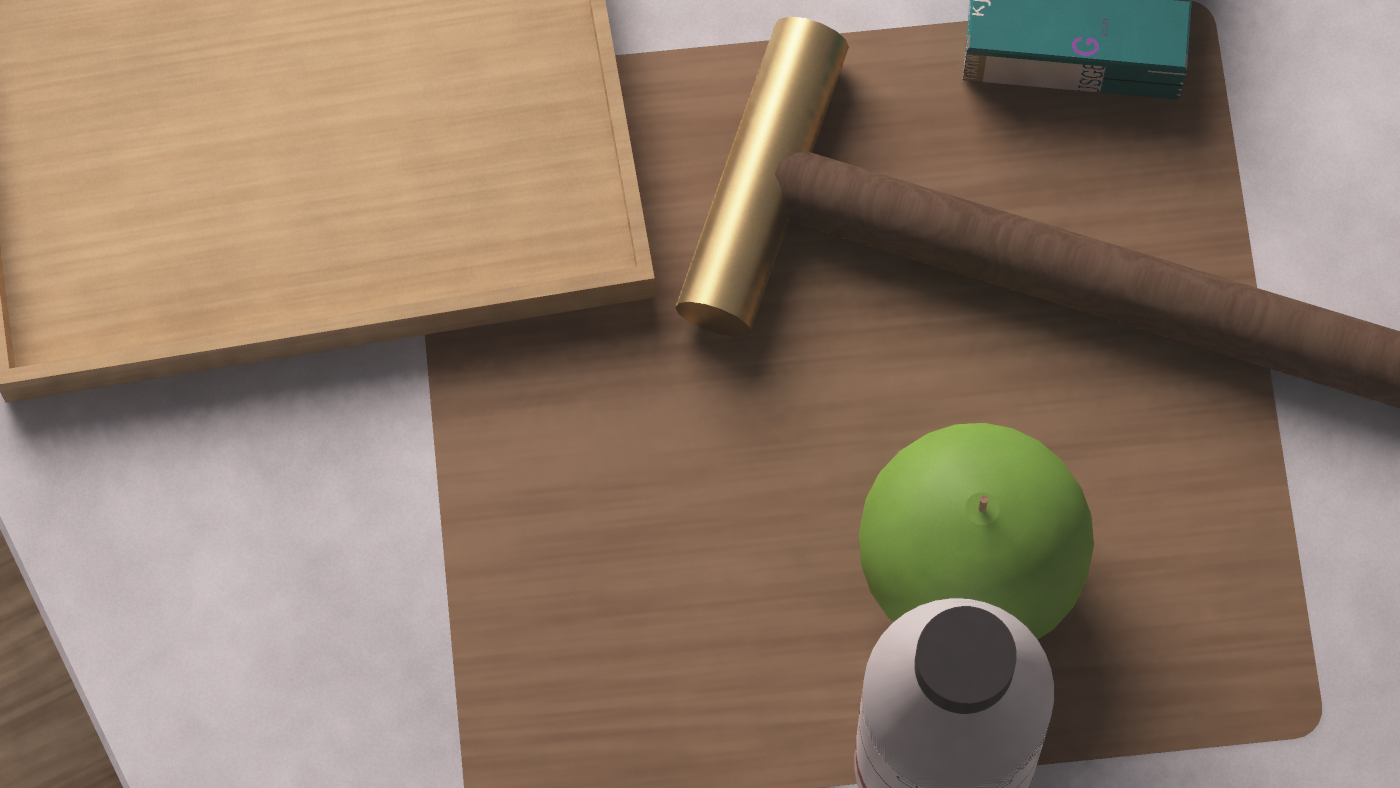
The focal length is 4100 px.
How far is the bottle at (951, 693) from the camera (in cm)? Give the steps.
Actual size ≈ 5.8 cm
Endpoints: (862, 693), (1053, 693)
Size in the image = 1053 − 862 = 191 px
Distance = focal length × actual size ÷ size in the image = 4100 × 5.8 ÷ 191 = 124.5 cm
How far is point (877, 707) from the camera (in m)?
1.255
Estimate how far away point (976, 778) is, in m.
1.252
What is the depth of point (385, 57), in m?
1.434
